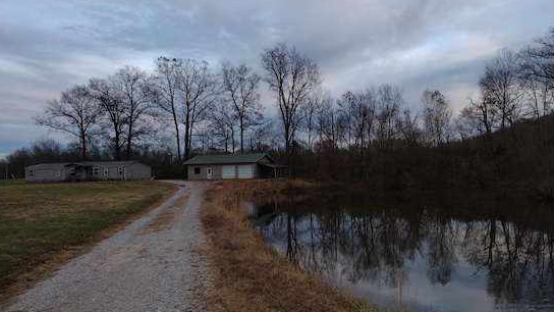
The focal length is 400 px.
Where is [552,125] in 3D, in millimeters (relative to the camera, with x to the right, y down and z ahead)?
(22318, -2428, 31909)

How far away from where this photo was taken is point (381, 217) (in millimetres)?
24462

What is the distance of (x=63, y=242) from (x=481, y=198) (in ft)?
110

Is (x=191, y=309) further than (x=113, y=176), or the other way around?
(x=113, y=176)

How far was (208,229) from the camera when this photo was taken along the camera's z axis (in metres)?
14.5

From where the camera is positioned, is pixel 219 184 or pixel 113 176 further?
pixel 113 176

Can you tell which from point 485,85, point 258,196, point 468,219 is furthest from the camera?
point 485,85

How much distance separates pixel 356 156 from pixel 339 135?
4789mm

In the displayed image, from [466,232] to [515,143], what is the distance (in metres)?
25.8

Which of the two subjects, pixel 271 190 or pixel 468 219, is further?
pixel 271 190

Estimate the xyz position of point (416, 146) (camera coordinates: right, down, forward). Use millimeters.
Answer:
(18007, -1240, 51465)

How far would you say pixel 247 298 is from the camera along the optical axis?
6.73 meters

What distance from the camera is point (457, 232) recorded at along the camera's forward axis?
737 inches

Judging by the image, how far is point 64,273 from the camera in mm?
8613

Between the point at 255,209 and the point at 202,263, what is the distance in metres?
20.0

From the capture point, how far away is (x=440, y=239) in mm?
17191

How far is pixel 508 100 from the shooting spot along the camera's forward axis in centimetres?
4703

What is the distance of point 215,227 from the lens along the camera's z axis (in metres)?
14.9

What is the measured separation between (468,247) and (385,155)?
37427 millimetres

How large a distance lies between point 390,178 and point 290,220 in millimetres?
30519

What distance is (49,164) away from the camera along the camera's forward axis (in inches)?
2252

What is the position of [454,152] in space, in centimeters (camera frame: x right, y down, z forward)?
(2270, -44, 5060)

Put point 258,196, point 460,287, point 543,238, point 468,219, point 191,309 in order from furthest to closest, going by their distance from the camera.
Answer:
point 258,196
point 468,219
point 543,238
point 460,287
point 191,309
